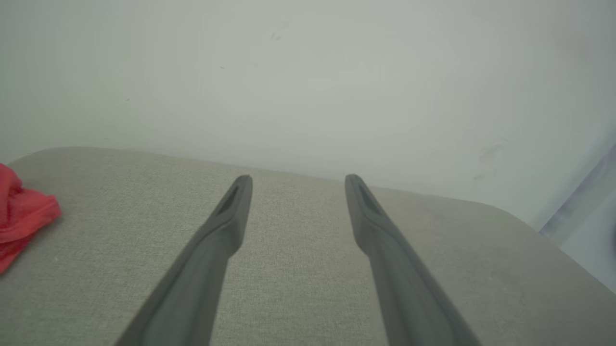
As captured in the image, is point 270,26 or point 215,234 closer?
point 215,234

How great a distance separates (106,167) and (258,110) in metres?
0.326

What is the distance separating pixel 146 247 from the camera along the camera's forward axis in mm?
256

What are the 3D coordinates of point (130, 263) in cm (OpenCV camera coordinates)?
(-17.9, 10.1, 23.6)

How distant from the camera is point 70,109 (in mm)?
524

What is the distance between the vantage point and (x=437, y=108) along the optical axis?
648mm

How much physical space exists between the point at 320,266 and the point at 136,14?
1.932ft

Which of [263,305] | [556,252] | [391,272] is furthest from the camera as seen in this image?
[556,252]

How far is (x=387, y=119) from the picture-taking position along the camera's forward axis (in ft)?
2.110

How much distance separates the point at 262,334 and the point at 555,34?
3.137ft

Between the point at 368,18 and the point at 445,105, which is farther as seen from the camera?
the point at 445,105

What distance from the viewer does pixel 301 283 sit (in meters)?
0.262

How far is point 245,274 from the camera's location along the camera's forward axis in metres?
0.256

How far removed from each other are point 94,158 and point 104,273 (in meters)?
0.261

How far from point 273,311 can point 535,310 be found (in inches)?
14.60

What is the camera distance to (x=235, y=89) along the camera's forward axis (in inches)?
21.80

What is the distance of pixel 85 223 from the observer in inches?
10.38

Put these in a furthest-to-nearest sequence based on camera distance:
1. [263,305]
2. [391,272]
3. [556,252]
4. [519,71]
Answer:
[519,71]
[556,252]
[263,305]
[391,272]

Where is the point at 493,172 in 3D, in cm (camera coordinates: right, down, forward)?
(64.0, 2.4, 78.5)

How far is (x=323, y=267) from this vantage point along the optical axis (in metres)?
0.288

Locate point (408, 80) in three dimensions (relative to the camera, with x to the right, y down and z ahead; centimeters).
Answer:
(26.4, -21.9, 60.1)

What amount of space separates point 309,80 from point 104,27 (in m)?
0.442
